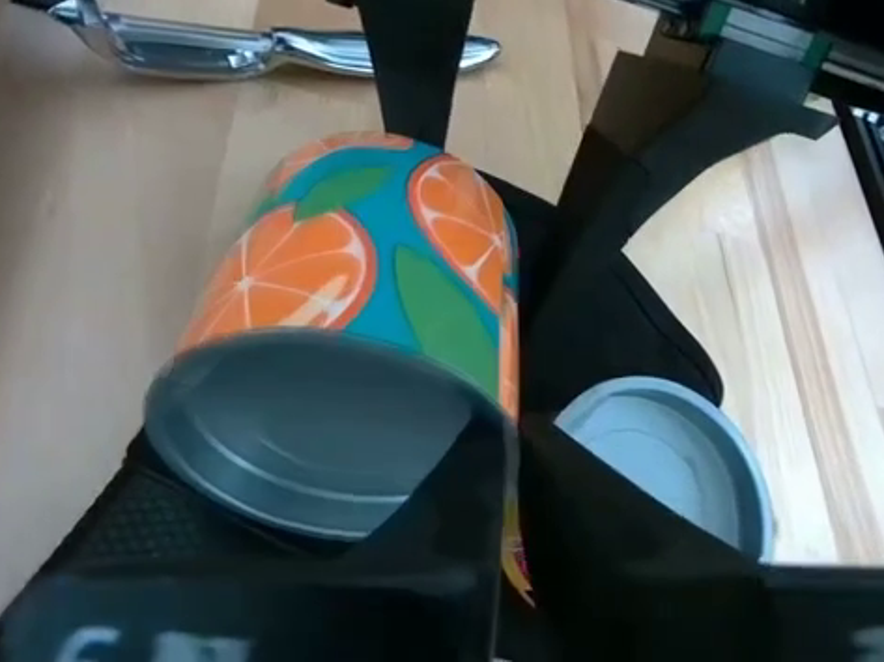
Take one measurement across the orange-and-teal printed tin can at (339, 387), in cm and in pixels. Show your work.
Real size ≈ 8.4 cm
Edges: (272, 522), (455, 160)
Size in the image = √((455 - 272)² + (522 - 160)²) = 406 px
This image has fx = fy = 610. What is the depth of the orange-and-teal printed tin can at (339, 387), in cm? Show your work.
Depth = focal length × real size / size in the image = 610 × 8.4 / 406 = 12.6 cm
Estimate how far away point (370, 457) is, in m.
0.129
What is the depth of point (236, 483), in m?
0.123
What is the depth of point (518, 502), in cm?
9.6
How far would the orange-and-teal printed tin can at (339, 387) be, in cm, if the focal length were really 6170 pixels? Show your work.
Depth = focal length × real size / size in the image = 6170 × 8.4 / 406 = 127.7 cm
